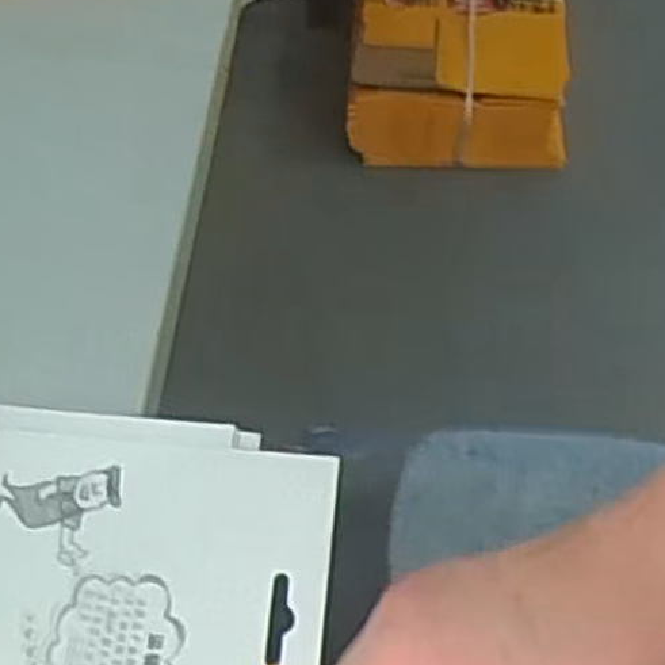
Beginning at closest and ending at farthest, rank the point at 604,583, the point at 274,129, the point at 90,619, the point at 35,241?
the point at 604,583 < the point at 90,619 < the point at 35,241 < the point at 274,129

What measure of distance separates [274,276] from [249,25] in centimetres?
37.7

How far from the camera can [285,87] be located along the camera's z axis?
4.933 ft

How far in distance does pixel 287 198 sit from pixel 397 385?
0.941 ft

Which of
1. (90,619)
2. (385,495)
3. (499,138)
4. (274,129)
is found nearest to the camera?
(90,619)

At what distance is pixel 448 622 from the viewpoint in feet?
1.03

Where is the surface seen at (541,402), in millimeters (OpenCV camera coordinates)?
(277, 93, 1417)

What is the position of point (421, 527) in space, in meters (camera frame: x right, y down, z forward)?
(0.040, 0.087, 0.480)

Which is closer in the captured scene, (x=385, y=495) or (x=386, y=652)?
(x=386, y=652)

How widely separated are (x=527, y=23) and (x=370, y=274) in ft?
1.26

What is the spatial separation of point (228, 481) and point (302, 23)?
48.23 inches

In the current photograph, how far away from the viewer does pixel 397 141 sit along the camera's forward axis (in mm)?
1316

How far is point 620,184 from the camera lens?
138.1cm

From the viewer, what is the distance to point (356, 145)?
133.1 cm

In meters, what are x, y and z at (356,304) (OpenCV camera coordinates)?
(0.032, -0.038, 1.381)

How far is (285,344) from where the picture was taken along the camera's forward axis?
1.37 meters

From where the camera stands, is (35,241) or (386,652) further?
(35,241)

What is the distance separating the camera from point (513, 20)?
134.5 centimetres

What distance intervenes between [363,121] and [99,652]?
1021 mm

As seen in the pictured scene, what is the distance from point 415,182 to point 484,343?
23.3 centimetres

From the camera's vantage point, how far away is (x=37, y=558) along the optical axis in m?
0.36

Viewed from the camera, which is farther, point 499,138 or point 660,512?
point 499,138

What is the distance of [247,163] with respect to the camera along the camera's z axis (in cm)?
131.5
